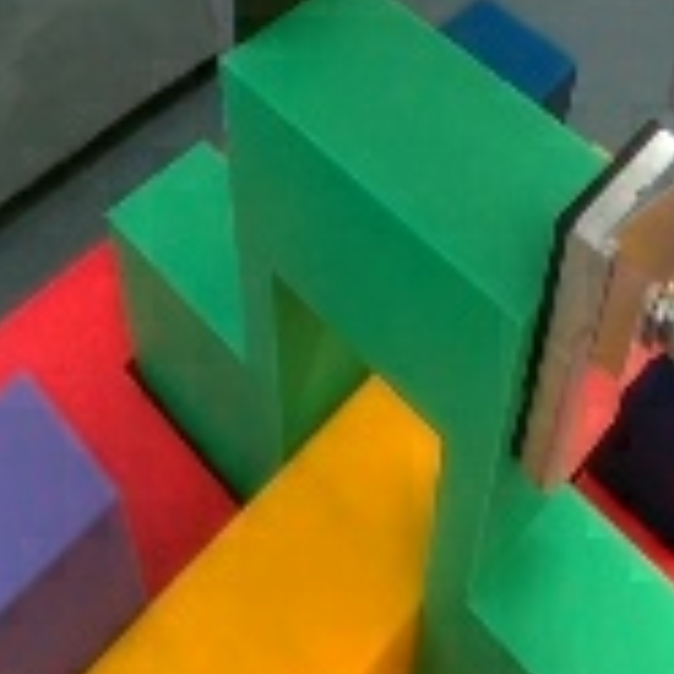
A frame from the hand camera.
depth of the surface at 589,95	0.385 meters
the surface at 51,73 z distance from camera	0.341 meters
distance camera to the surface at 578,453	0.128 meters
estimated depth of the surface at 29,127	0.337 meters
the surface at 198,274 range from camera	0.196 meters
